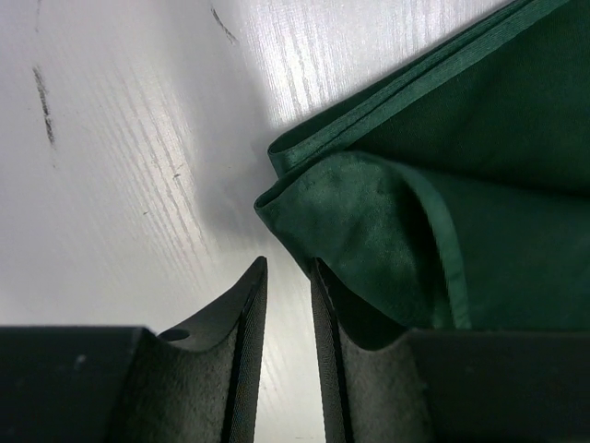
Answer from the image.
Prompt: Give me the range from the camera to pixel 421,127.
(A) 14.7 cm
(B) 28.4 cm
(C) 55.1 cm
Response: (A) 14.7 cm

Prompt: How far does pixel 393,155 lie from the point of view of this shot?
(A) 15.3 cm
(B) 7.3 cm
(C) 3.5 cm
Response: (A) 15.3 cm

Prompt: Could you estimate how far pixel 494,121 is from the camera?
(A) 15.3 cm
(B) 10.1 cm
Response: (A) 15.3 cm

Prompt: distance from camera to pixel 362,29?
(A) 57.8 cm
(B) 12.5 cm
(C) 26.9 cm
(D) 5.8 cm
Response: (B) 12.5 cm

Prompt: Is pixel 388,137 more distant from the camera than 40 cm?
(A) No
(B) Yes
Response: (A) No

